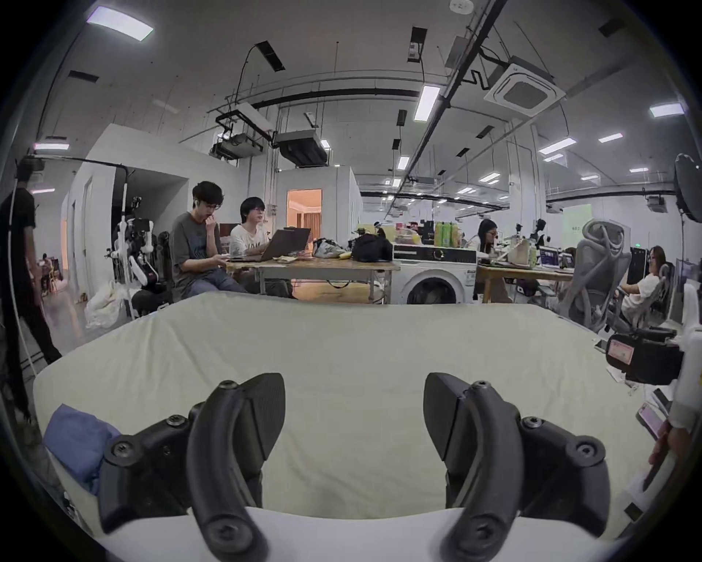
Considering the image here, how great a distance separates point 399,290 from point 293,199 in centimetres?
595.9

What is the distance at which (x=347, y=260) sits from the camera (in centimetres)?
130.3

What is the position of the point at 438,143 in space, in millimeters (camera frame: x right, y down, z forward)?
(3491, -5534, 6716)

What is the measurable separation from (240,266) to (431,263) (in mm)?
1143

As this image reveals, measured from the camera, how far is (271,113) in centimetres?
439.7

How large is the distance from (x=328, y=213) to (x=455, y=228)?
5.252 meters

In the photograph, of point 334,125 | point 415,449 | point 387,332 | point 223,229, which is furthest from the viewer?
point 334,125

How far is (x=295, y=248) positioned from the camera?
1.442 m

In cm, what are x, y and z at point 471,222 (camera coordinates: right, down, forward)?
(480.0, -236.2, 722.8)

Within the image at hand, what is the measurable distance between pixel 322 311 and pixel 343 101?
657.3 cm

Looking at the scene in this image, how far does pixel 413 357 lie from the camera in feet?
1.682

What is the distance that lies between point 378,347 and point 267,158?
21.330 ft

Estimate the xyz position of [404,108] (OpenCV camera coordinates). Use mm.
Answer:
(1647, -5405, 4874)

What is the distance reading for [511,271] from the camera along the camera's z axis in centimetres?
115.0

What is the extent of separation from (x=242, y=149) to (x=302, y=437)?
6.292m

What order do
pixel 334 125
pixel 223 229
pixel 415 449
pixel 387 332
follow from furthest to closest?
pixel 334 125 → pixel 223 229 → pixel 387 332 → pixel 415 449

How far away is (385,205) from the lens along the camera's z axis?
770.9 centimetres

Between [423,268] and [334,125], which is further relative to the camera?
[334,125]

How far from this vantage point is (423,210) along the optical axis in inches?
304.06

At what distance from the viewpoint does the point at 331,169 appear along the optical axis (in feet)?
18.779

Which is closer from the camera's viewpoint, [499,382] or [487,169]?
[499,382]

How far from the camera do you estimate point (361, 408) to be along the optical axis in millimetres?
334

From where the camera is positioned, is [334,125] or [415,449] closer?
[415,449]
